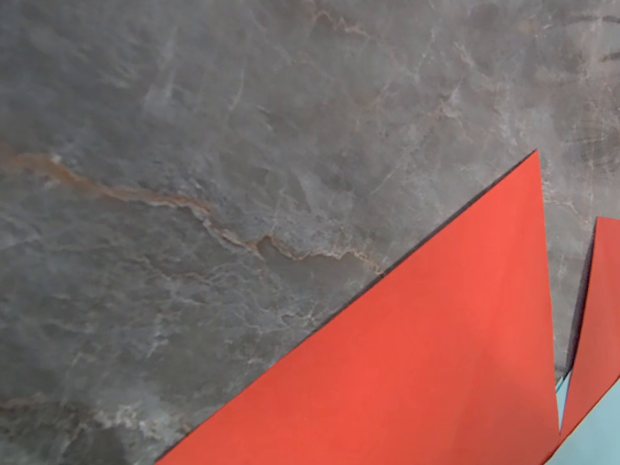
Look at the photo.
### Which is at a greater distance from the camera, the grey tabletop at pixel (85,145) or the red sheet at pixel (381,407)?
the red sheet

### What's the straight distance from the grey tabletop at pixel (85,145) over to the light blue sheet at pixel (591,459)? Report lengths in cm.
37.7 cm

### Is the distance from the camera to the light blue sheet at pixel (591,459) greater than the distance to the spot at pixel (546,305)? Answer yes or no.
yes

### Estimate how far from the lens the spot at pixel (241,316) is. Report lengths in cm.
10.9 cm

